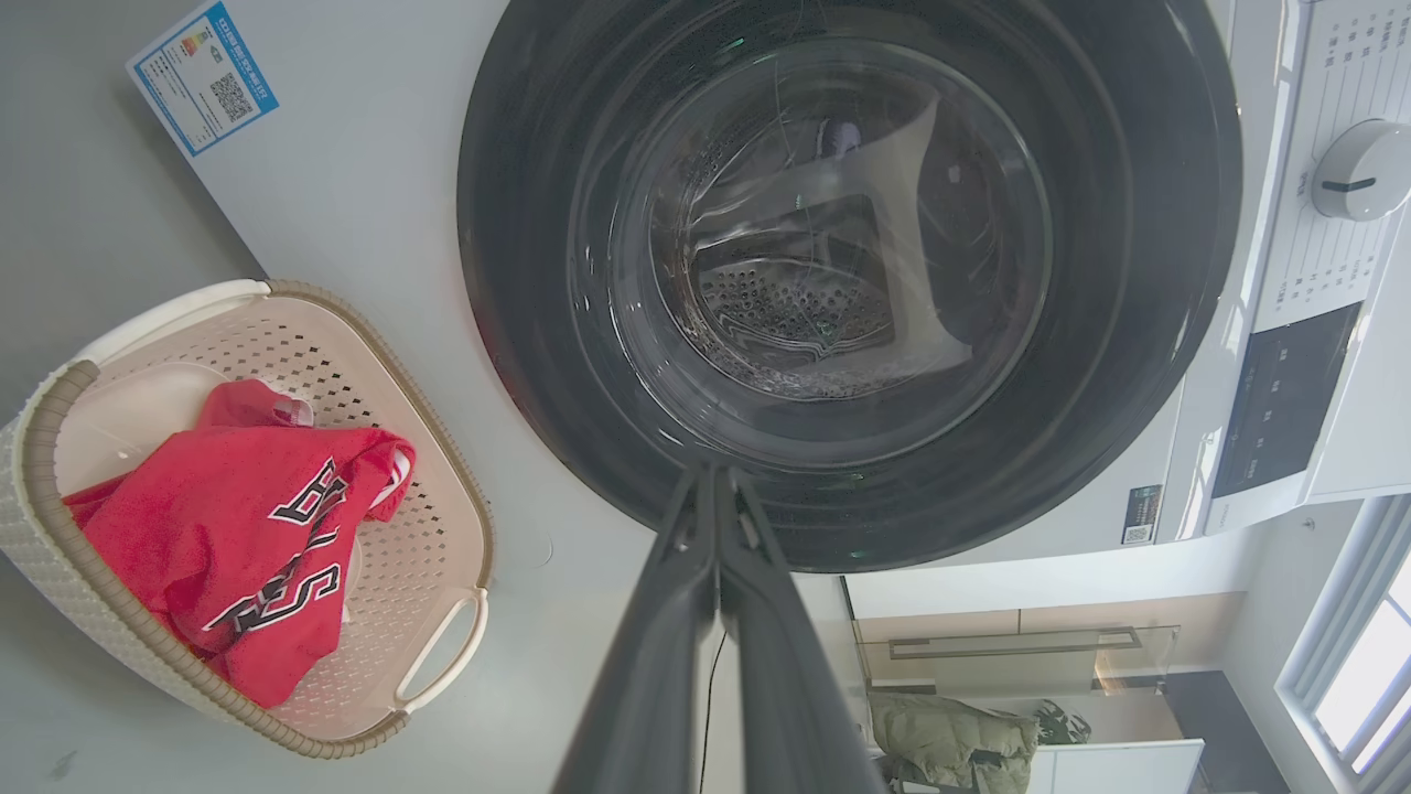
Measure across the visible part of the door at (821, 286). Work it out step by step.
Real size ≈ 41.2 cm
Opposite edges: (467, 286), (1223, 286)
Size in pixels = 1223 - 467 = 756 px
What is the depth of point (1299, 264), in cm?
28.6
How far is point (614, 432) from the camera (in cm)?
39.7
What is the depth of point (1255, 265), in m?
0.29
